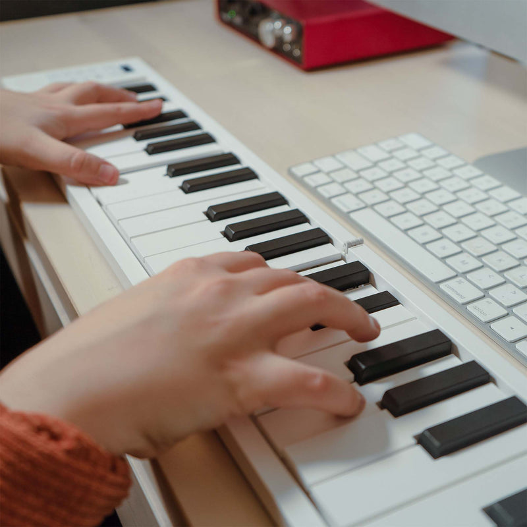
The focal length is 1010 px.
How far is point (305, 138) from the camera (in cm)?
84.9
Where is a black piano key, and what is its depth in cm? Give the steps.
Pixel: (399, 356)
Edges: (352, 370), (449, 340)
Span in pixels = sqrt((449 - 352)^2 + (370 - 340)^2) = 102 px
Actual span: about 5.6 cm
Distance from the camera = focal length * actual span / span in pixels = 1010 * 5.6 / 102 = 55.5 cm
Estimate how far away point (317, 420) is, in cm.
52.0
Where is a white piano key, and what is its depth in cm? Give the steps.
Pixel: (378, 435)
Edges: (295, 467), (500, 392)
Span in pixels = sqrt((500 - 295)^2 + (467 - 392)^2) = 218 px
Actual span: about 11.0 cm
Distance from the camera = focal length * actual span / span in pixels = 1010 * 11.0 / 218 = 51.0 cm
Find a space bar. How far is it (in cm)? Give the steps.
Pixel: (402, 246)
Edges: (356, 211), (450, 277)
Span in pixels = sqrt((450 - 356)^2 + (277 - 211)^2) = 115 px
Actual span: about 7.6 cm
Distance from the camera = focal length * actual span / span in pixels = 1010 * 7.6 / 115 = 66.7 cm
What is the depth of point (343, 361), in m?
0.550
